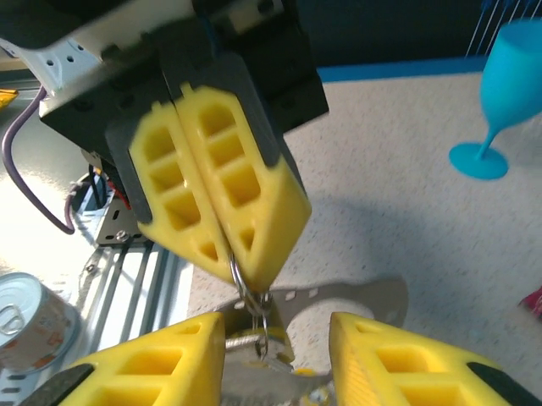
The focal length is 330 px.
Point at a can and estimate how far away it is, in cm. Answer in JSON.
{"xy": [40, 323], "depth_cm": 28.9}
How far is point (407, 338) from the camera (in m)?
0.073
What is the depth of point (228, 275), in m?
0.097
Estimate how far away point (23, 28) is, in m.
0.088
